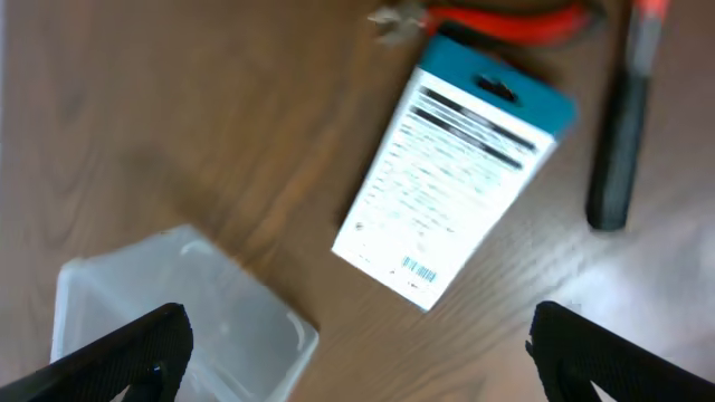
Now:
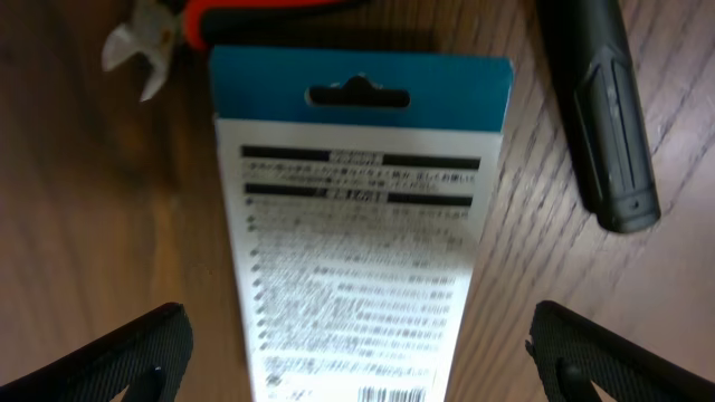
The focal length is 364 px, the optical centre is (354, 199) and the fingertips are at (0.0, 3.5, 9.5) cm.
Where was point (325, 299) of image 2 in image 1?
[416, 188]
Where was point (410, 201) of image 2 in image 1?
[490, 152]
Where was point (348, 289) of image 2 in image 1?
[432, 188]
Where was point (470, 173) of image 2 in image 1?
[527, 151]
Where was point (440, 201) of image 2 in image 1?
[506, 159]
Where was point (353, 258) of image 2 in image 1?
[444, 171]
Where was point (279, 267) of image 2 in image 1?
[403, 159]
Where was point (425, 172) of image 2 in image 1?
[506, 140]
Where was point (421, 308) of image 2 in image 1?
[466, 218]
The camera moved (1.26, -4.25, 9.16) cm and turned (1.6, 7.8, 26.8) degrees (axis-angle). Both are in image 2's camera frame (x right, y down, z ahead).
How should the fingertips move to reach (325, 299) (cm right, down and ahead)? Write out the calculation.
Same point in image 1: (416, 188)
Lens distortion: small
Corrected for the turn = (416, 188) rotated by (-1.6, -7.8, -26.8) degrees = (358, 183)
Disparity in y = 183 - 299 = -116 px
Pixels from centre = 183 - 199 = -16 px
Depth = (focal length * move down - pixels from centre * move ahead) / disparity = (364 * (-4.25) - (-16) * 9.16) / (-116) = (-1547 - (-146.56)) / (-116) = -1400.44 / (-116) = 12.1 cm
Right of the camera = (x - centre x) * depth / focal length = (325 - 354) * 12.1 / 364 = -1.0 cm
Down from the camera = (y - centre y) * depth / focal length = (299 - 199) * 12.1 / 364 = 3.3 cm
From the fingertips = (right, down, depth) - fingertips = (-1.0, 3.3, 12.1) - (0.0, 3.5, 9.5) = (-1.0, -0.2, 2.6) cm
Between the fingers? no
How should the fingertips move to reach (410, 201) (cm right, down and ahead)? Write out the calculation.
Same point in image 1: (490, 152)
Lens distortion: small
Corrected for the turn = (490, 152) rotated by (-1.6, -7.8, -26.8) degrees = (406, 121)
Disparity in y = 121 - 201 = -80 px
Pixels from centre = 121 - 199 = -78 px
Depth = (focal length * move down - pixels from centre * move ahead) / disparity = (364 * (-4.25) - (-78) * 9.16) / (-80) = (-1547 - (-714.48)) / (-80) = -832.52 / (-80) = 10.4 cm
Right of the camera = (x - centre x) * depth / focal length = (410 - 354) * 10.4 / 364 = 1.6 cm
Down from the camera = (y - centre y) * depth / focal length = (201 - 199) * 10.4 / 364 = 0.1 cm
From the fingertips = (right, down, depth) - fingertips = (1.6, 0.1, 10.4) - (0.0, 3.5, 9.5) = (1.6, -3.4, 0.9) cm
Between the fingers? no
